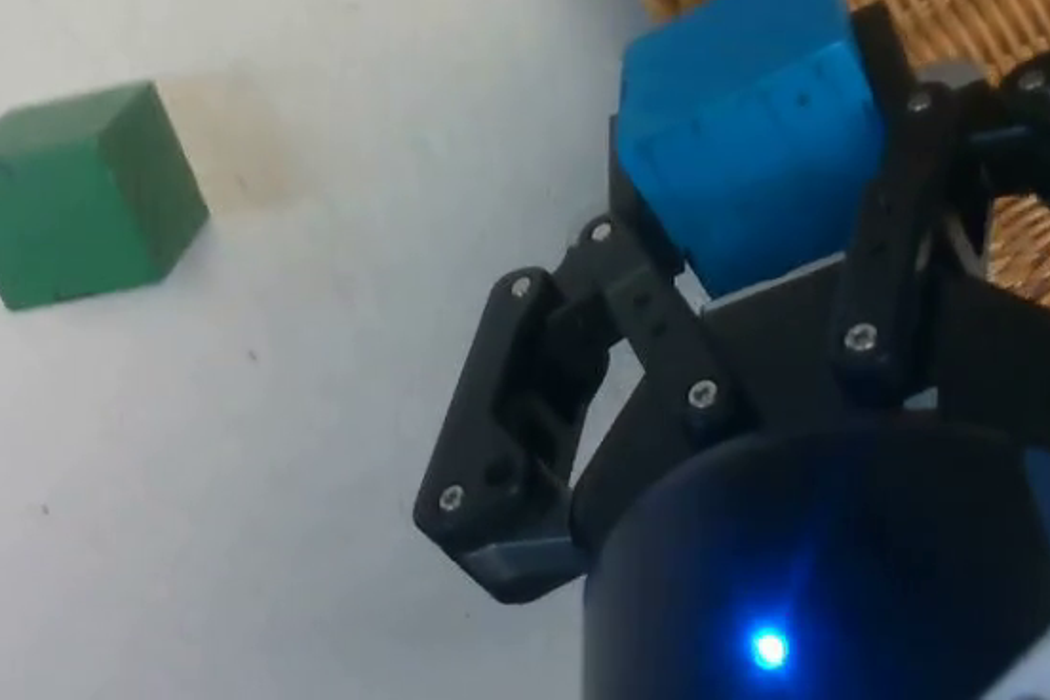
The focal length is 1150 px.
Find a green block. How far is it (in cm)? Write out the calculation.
Pixel: (101, 210)
Edge pixels: (71, 99), (109, 291)
Size in the image = √((109 - 71)² + (291 - 99)²) = 196 px
True size ≈ 6.3 cm
Distance from the camera = focal length × true size / size in the image = 1150 × 6.3 / 196 = 37.0 cm
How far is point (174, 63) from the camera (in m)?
0.369
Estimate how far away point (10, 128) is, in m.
0.356
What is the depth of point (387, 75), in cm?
37.1
